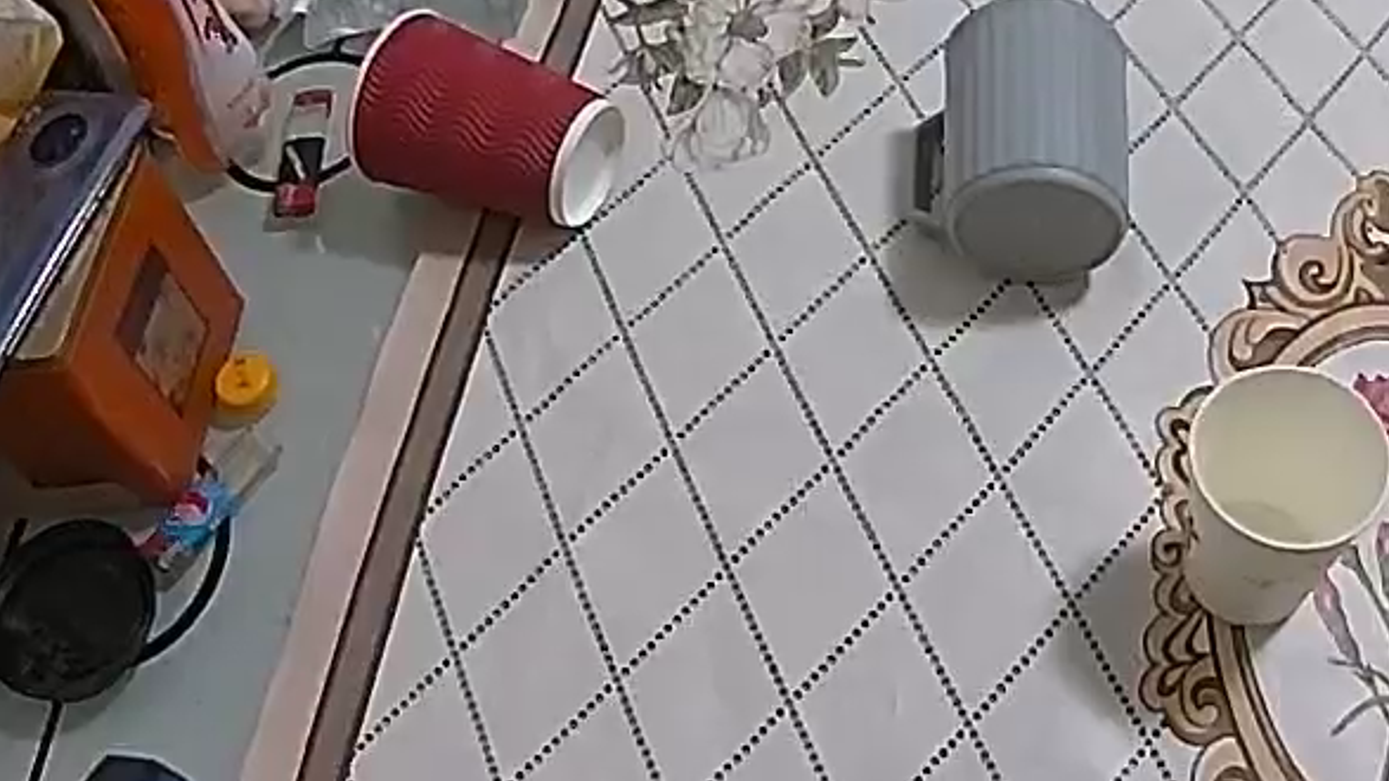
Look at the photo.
To guard the white paper cup seen at [1293, 460] against a sideways collision with the grey mug, on which side of the white paper cup seen at [1293, 460] should a bumper go, left or right? -> left
If the robot pushed the white paper cup seen at [1293, 460] sideways toward the grey mug, would it push to the left or right, as seen by the camera? -> left
Should someone behind the camera, looking the same way, grab the red paper cup seen at [464, 119] with their right or left hand to avoid reaching across their body? -> left
Is less or more of the red paper cup seen at [464, 119] found on the photo's left half than on its right half? -> more
